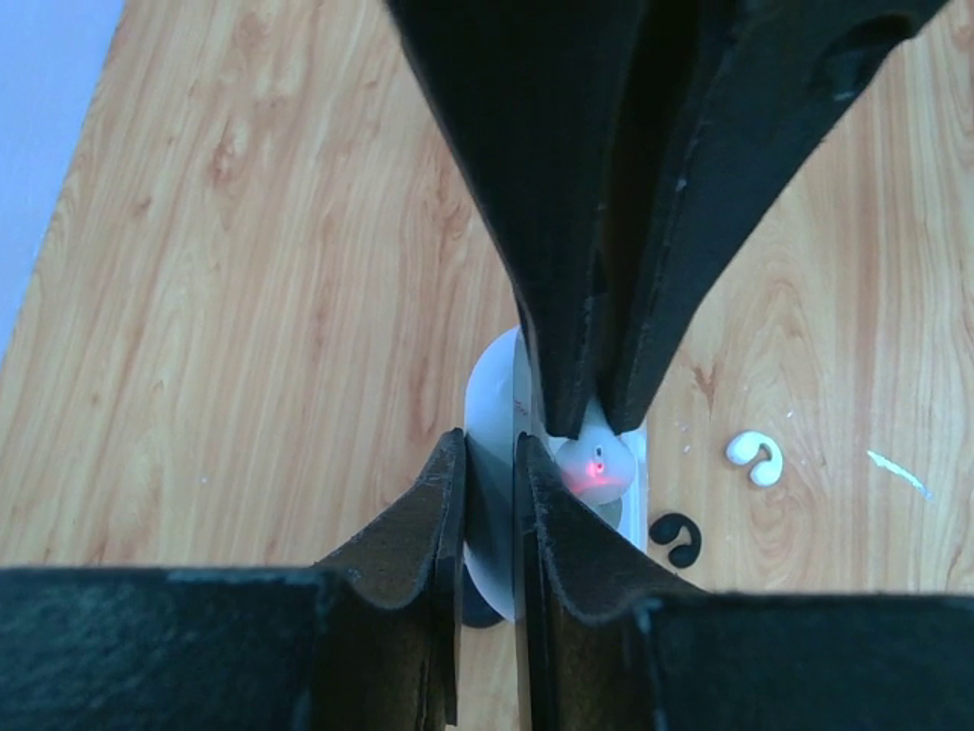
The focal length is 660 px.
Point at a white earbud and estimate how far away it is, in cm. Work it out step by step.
Position in the image: (751, 442)
Endpoints: (736, 436), (779, 477)
Size in the image = sqrt((779 - 736)^2 + (477 - 436)^2) = 59 px
Actual size: about 2.8 cm
Depth = focal length * actual size / size in the image = 660 * 2.8 / 59 = 31.3 cm
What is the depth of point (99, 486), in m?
0.43
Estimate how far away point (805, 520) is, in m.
0.32
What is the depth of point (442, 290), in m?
0.41
